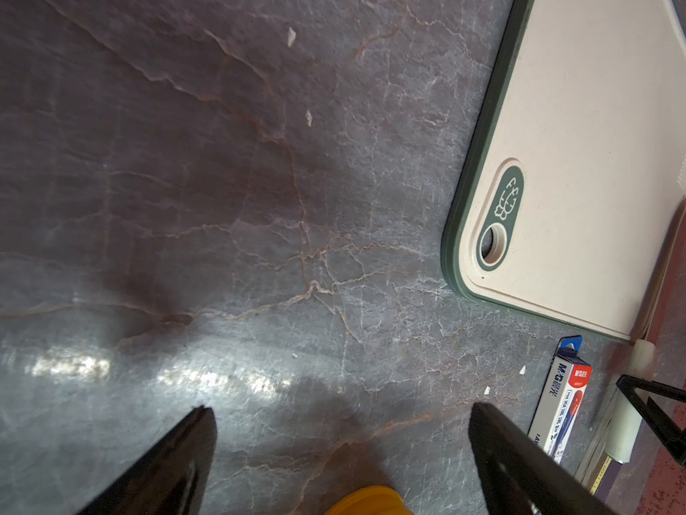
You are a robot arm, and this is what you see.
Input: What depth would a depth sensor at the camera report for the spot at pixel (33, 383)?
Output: approx. 0.099 m
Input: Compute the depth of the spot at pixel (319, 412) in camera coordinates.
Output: approx. 0.158 m
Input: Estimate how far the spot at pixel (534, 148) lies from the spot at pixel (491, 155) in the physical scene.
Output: approx. 0.045 m
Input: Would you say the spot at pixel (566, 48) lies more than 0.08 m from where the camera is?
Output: yes
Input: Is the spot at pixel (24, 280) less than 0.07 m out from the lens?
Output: no
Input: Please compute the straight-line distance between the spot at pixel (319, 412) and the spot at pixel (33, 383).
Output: approx. 0.117 m
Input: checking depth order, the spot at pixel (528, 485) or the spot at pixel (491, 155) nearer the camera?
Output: the spot at pixel (528, 485)
